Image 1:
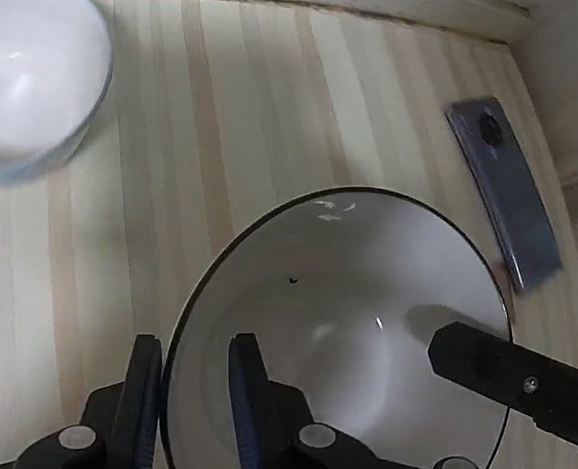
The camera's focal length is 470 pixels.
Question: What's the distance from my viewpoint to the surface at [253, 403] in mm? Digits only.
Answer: 83

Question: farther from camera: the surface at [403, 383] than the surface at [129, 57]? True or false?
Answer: false

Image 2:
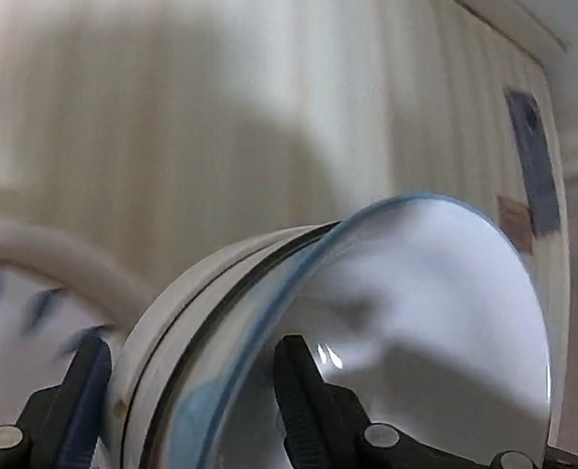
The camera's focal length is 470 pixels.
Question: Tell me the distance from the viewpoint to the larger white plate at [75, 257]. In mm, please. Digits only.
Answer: 165

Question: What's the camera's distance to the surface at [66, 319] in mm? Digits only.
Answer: 167

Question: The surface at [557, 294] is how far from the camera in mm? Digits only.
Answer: 500

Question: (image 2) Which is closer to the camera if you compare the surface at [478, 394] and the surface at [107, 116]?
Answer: surface at [478, 394]

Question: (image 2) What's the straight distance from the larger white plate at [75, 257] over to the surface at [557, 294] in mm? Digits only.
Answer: 535

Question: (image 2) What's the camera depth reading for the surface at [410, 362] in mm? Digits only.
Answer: 146

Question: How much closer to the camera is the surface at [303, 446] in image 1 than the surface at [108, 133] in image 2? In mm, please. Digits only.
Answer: 147

